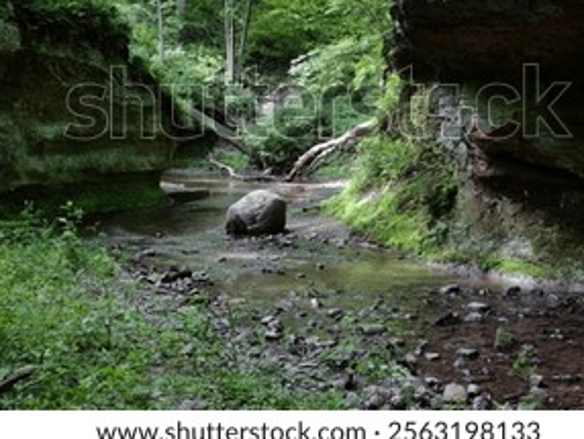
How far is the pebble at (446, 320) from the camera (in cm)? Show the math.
Edges: (433, 322), (460, 316)
Real span ≈ 28.3 cm
Span in the image = √((460 - 433)² + (322 - 316)²) = 28 px
Focal length ≈ 660 px
Distance = focal length · real span / span in the image = 660 · 28.3 / 28 = 667.1 cm
